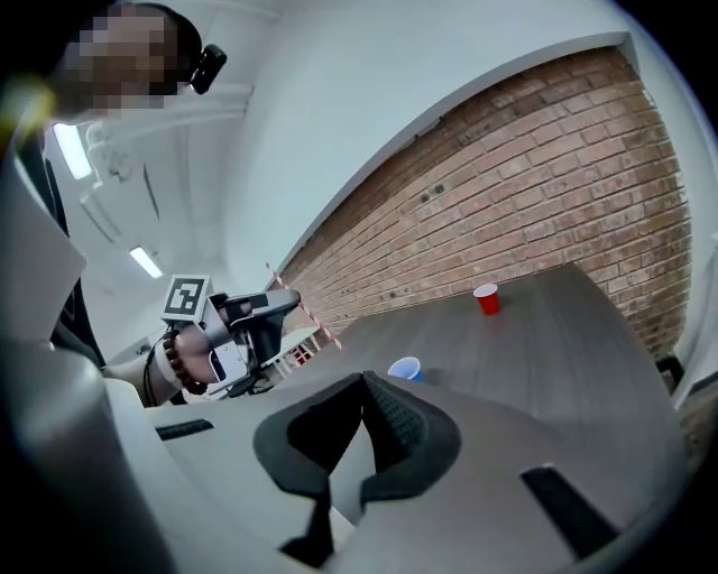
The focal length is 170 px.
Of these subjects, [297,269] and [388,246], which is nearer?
[388,246]

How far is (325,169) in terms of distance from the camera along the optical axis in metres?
0.73

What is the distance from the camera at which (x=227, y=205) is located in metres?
1.87

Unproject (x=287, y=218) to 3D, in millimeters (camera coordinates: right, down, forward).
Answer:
(-516, -482, 1081)

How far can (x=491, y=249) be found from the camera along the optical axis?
0.57m

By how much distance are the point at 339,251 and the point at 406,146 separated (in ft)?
2.36

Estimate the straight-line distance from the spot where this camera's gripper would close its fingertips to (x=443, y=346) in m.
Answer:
0.46

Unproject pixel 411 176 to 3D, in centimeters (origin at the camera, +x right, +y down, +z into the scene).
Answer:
(21.4, -47.9, 64.3)

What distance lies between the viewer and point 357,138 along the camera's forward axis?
1.864 feet

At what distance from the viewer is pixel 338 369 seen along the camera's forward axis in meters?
0.67

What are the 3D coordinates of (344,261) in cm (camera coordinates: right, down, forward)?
(-11.1, -16.7, 110.9)

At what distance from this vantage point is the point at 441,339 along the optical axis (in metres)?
0.51

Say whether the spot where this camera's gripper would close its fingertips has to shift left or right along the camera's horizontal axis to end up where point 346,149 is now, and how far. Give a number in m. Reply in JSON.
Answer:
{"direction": "left", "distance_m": 0.061}

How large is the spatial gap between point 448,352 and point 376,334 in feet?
1.38

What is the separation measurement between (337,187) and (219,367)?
2.668 ft

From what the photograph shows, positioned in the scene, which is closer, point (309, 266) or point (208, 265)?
point (309, 266)

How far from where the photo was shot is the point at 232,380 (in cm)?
16.5

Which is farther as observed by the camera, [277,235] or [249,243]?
[249,243]

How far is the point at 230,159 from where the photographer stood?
52.91 inches

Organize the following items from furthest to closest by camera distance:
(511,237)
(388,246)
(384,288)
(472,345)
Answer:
1. (384,288)
2. (388,246)
3. (511,237)
4. (472,345)

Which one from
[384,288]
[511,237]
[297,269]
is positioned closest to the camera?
[511,237]

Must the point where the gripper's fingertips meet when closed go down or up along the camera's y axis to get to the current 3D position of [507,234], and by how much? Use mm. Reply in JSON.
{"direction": "up", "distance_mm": 251}

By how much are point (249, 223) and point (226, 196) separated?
0.90 metres

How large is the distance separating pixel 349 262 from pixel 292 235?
46.3 cm

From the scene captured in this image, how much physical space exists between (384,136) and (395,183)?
221 mm

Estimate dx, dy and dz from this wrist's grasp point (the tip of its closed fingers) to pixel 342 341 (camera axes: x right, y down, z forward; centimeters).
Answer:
(-10.4, 26.5, 85.2)

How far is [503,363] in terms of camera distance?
295 millimetres
